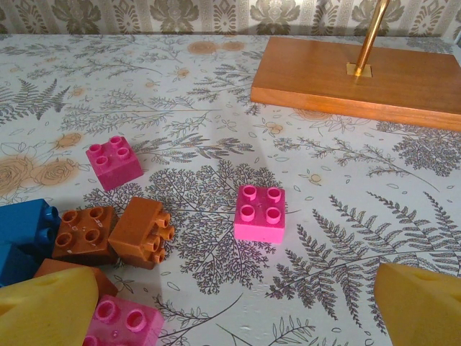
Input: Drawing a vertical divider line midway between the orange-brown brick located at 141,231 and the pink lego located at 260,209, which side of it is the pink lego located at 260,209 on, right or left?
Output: Right.
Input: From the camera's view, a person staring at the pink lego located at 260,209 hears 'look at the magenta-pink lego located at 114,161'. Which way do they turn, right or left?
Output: Left.
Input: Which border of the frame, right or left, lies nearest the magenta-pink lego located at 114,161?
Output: Left.
